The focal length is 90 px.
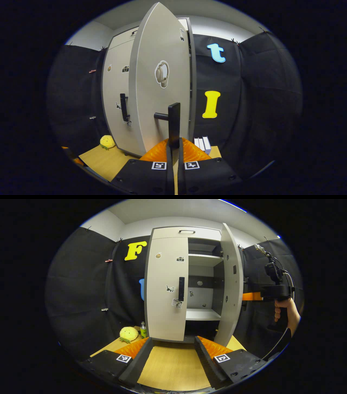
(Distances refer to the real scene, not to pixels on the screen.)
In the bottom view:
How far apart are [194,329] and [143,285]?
73.4cm

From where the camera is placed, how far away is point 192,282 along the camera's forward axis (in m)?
0.759

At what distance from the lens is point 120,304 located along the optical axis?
3.142 ft

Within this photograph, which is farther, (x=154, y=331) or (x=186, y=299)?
(x=154, y=331)

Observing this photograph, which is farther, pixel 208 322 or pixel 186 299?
pixel 208 322

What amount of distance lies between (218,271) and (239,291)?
375 millimetres

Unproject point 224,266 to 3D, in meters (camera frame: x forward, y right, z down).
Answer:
(0.451, 0.325, -0.228)

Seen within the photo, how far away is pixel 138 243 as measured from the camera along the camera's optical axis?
83.5 centimetres

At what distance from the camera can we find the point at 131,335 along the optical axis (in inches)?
25.78

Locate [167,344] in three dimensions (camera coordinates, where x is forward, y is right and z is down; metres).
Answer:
(0.652, -0.049, 0.458)

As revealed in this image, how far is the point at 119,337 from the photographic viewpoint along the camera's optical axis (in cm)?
62.9

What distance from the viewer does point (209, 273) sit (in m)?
0.723

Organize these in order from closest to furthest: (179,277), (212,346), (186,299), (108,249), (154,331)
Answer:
1. (212,346)
2. (179,277)
3. (186,299)
4. (154,331)
5. (108,249)

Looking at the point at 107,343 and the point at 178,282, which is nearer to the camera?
the point at 178,282

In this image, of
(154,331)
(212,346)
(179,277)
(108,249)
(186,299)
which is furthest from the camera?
(108,249)

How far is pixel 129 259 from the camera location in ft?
2.845

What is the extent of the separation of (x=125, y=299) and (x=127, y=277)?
0.309 metres

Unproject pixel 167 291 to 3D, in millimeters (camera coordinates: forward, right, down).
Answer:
(498, -33, -45)

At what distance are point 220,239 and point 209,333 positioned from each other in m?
0.829

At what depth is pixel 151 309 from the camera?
1.744 ft

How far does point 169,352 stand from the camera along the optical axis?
0.541m

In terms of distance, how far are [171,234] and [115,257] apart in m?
0.864

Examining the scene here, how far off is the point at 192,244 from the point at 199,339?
2.363 feet
